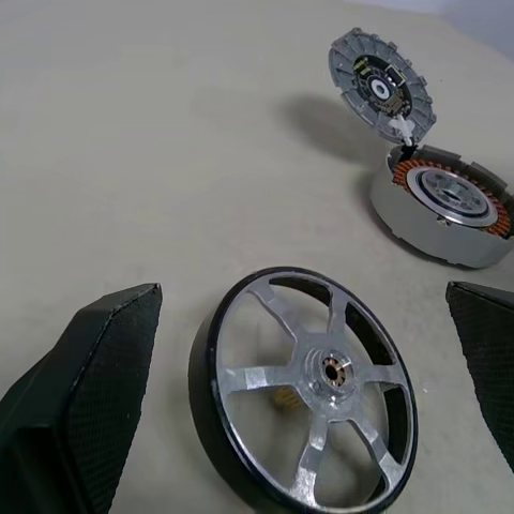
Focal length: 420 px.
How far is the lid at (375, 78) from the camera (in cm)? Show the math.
Actual span ≈ 7.3 cm
Edge pixels: (341, 39), (424, 135)
Span in pixels = √((424 - 341)² + (135 - 39)²) = 127 px
Distance from the camera = focal length × actual span / span in pixels = 420 × 7.3 / 127 = 24.1 cm
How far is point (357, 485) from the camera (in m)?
0.127
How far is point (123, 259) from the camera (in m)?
0.163
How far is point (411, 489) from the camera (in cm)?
12.8
